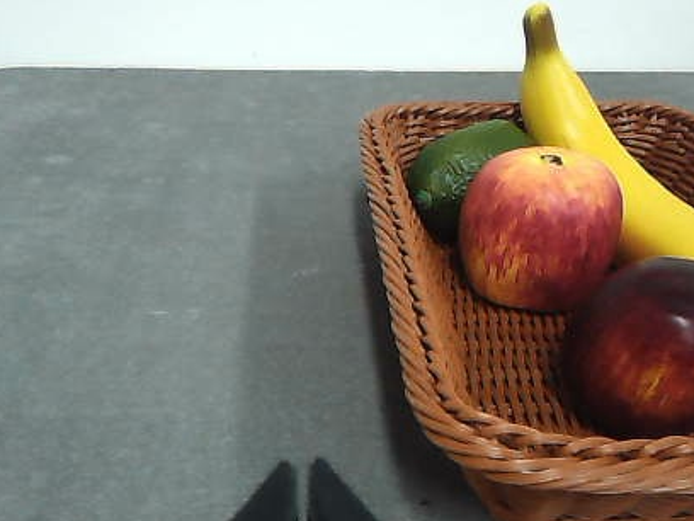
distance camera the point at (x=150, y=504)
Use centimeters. 26.2 cm.
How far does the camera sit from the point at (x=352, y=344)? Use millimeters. 349 mm.
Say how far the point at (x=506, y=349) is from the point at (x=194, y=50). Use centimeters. 46.3 cm.
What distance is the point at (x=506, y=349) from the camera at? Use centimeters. 33.5 cm.
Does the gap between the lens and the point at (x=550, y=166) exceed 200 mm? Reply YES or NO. YES.
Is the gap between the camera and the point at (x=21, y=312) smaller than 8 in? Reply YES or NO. NO.
